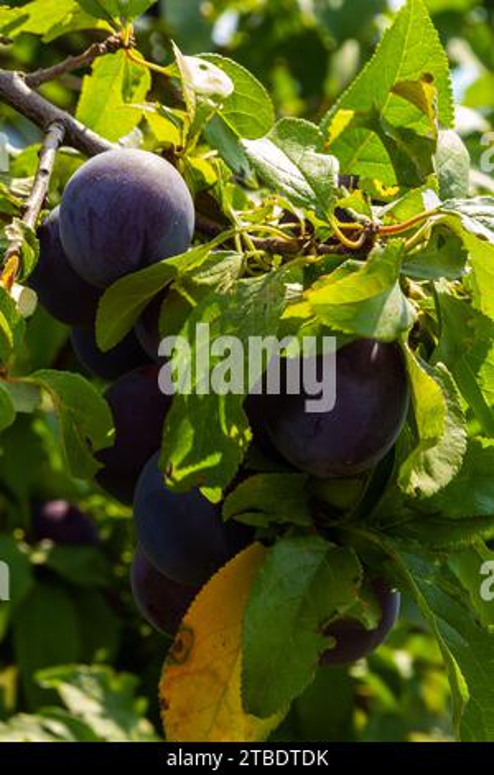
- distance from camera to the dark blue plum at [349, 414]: 595 mm
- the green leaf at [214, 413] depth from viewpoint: 588 mm
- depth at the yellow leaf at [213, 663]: 655 mm
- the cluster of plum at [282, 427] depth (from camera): 608 mm
